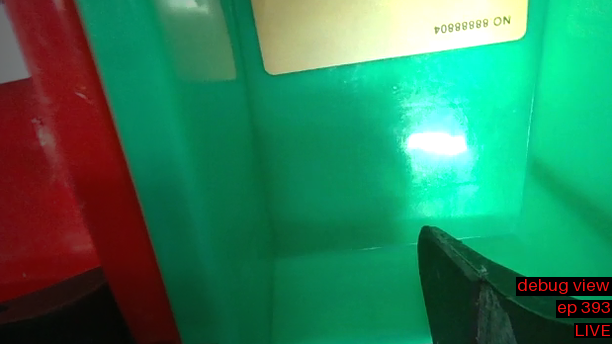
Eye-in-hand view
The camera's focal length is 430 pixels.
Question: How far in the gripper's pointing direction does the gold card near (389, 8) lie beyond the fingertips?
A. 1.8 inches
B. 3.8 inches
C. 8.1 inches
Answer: A

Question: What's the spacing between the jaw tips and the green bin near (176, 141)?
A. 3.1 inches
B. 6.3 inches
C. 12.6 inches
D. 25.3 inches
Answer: A

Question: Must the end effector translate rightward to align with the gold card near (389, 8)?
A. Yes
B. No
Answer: A

